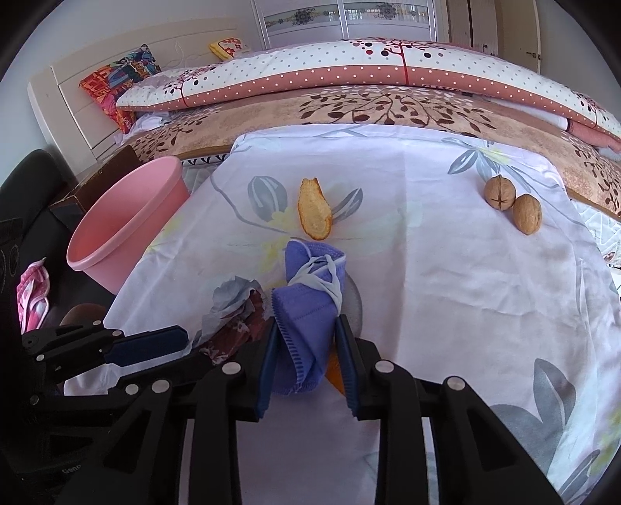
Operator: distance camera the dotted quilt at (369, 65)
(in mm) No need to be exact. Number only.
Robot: 380
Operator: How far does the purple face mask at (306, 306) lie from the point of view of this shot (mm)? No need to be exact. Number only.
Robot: 116
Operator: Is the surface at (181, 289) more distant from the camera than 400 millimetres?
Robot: No
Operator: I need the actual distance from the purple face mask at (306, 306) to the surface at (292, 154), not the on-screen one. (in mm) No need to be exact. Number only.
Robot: 233
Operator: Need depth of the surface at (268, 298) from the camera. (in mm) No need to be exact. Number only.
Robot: 159
